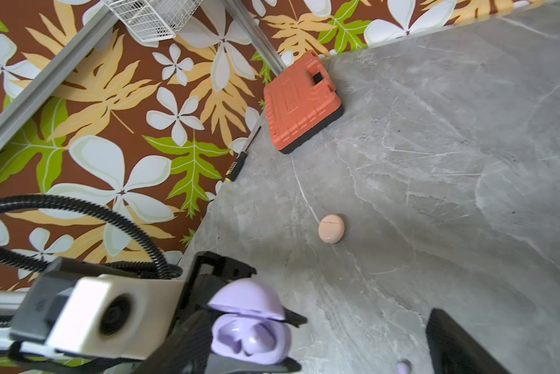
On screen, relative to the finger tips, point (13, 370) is lower.
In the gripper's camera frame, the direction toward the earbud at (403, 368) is down.
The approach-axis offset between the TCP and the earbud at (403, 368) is 108 mm.
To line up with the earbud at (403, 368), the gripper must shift right.
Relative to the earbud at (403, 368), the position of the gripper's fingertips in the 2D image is higher.
